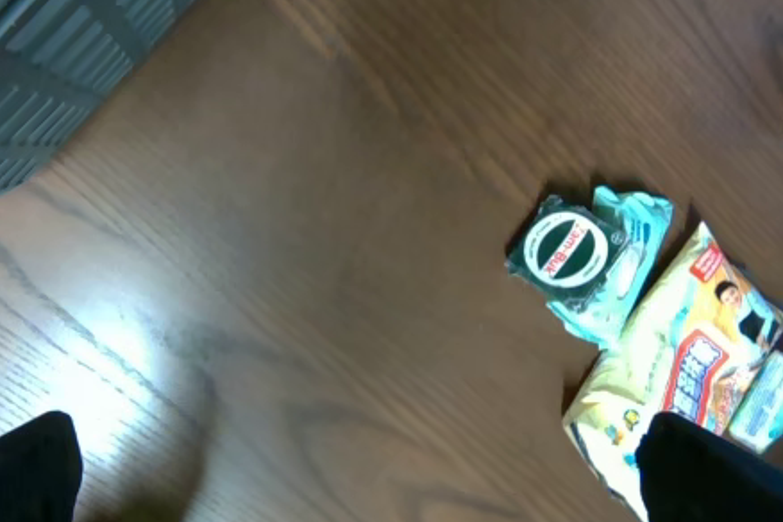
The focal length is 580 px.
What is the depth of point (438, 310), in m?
0.435
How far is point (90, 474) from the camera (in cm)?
40.3
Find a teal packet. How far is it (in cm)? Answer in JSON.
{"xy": [633, 211], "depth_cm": 42.0}
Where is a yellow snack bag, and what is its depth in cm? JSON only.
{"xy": [701, 331], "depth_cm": 43.6}
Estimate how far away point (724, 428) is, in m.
0.447
